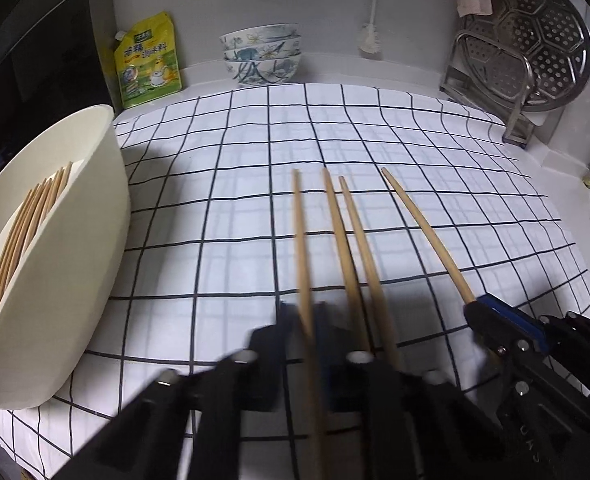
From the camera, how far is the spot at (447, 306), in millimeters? It's 129mm away.
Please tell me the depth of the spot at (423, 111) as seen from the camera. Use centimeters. About 27cm from the camera.
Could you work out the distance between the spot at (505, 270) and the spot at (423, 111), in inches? Roughly 9in in a straight line.
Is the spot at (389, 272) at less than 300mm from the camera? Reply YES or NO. YES.
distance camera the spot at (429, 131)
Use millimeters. Estimated at 265mm.
